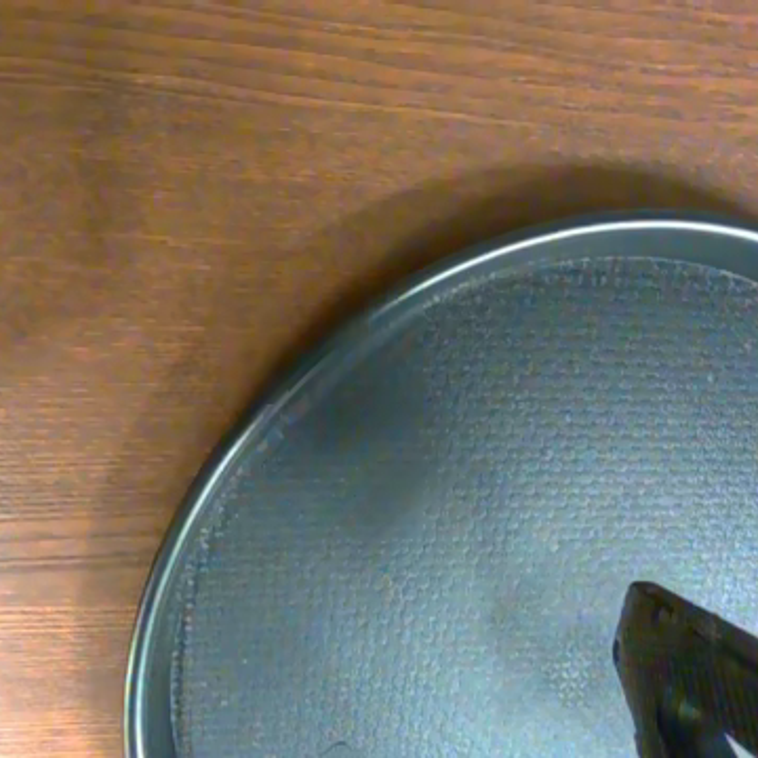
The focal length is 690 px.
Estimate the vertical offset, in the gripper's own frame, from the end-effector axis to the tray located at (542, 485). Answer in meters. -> 0.081m down
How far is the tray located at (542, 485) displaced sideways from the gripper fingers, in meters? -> 0.099m right
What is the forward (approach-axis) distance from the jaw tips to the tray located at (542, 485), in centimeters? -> 15.0cm
